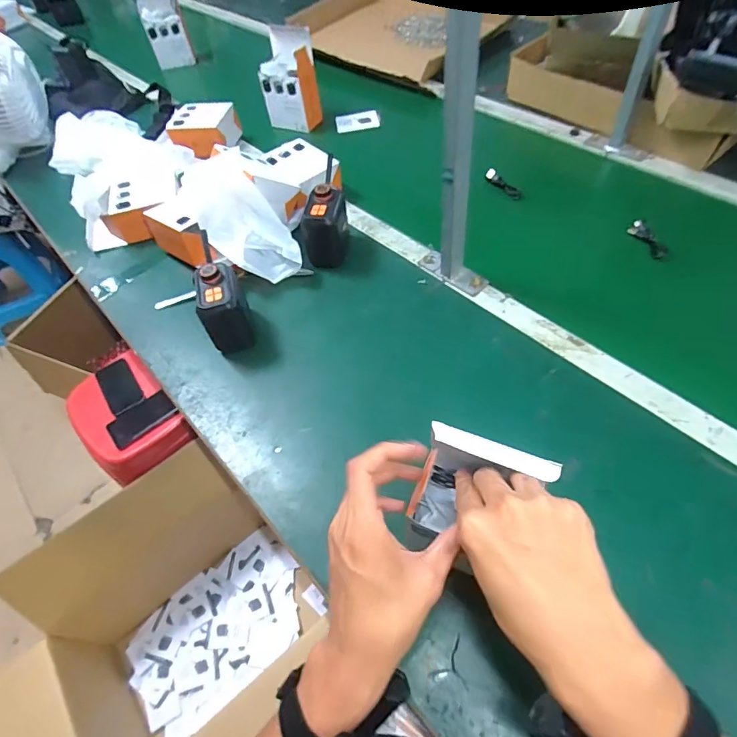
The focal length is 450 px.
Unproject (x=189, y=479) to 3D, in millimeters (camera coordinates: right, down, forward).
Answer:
(-411, 256, 1033)

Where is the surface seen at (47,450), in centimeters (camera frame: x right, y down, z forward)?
(-107.1, 27.3, 149.9)

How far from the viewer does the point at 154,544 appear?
1.028 meters

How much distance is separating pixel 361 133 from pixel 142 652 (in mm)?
1261

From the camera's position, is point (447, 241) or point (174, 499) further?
point (174, 499)

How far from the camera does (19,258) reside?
1.479m

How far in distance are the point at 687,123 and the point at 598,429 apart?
516 millimetres

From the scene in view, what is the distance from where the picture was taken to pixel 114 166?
0.800 metres

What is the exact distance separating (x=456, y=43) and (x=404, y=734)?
0.721 m

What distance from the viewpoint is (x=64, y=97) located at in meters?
1.049

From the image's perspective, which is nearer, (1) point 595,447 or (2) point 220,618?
(1) point 595,447

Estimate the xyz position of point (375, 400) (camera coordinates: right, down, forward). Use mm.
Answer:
(9, 42, 582)

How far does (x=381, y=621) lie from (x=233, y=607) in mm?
927

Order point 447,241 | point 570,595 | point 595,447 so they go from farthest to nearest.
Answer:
point 447,241 > point 595,447 > point 570,595

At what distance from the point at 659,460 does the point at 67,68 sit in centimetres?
137.2

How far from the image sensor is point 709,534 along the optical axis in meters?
0.441

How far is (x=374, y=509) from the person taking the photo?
313 mm

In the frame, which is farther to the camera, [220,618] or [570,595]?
[220,618]

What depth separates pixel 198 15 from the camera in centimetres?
147.2

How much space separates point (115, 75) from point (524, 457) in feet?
4.239

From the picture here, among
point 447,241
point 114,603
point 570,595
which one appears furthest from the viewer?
point 114,603

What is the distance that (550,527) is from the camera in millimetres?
271

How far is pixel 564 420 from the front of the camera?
1.782 ft
